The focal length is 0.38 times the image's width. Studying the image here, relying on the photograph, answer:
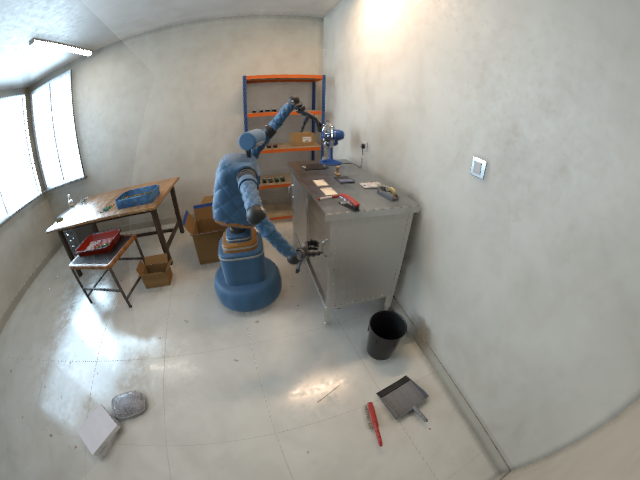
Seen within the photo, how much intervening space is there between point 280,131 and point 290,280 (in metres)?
1.924

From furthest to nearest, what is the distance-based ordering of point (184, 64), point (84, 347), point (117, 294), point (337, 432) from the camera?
point (184, 64) > point (117, 294) > point (84, 347) > point (337, 432)

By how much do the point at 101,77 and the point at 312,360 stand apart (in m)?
3.961

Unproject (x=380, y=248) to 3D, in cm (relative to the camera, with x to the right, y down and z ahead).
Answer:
(37.2, 5.2, 146.7)

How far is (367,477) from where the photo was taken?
2.590 ft

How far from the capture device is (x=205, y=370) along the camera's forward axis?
131.1 centimetres

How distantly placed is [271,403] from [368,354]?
70.7 centimetres

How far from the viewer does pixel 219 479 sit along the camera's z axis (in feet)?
2.382

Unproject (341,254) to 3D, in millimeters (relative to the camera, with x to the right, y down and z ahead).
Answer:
(124, 84, 1401)

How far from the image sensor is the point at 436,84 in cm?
101.4

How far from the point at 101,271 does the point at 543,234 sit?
369.9cm

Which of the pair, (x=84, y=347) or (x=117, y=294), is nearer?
(x=84, y=347)

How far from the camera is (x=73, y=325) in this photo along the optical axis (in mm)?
1335

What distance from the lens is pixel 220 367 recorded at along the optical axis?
134.7 centimetres

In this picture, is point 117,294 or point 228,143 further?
point 228,143

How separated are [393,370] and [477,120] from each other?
1.496 metres

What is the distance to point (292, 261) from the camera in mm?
1213

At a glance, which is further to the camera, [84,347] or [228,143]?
[228,143]

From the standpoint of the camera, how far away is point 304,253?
4.203 ft

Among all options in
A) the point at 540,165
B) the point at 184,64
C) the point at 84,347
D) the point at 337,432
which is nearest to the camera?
the point at 540,165

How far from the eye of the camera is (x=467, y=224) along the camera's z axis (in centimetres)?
103.8

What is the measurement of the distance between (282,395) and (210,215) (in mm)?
1917

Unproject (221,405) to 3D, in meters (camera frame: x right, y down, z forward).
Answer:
(-0.579, 0.972, 1.119)
